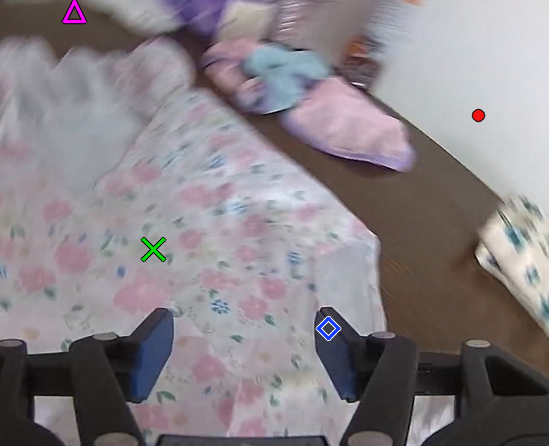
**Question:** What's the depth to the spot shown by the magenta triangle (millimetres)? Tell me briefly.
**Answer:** It's roughly 454 millimeters from the lens.

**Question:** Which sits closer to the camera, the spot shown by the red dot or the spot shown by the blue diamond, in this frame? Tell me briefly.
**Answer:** Closer: the spot shown by the blue diamond

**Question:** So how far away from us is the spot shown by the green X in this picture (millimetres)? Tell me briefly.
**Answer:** I'd estimate 245 millimeters.

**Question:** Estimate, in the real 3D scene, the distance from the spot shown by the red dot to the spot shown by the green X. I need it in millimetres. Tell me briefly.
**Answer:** approx 522 millimeters

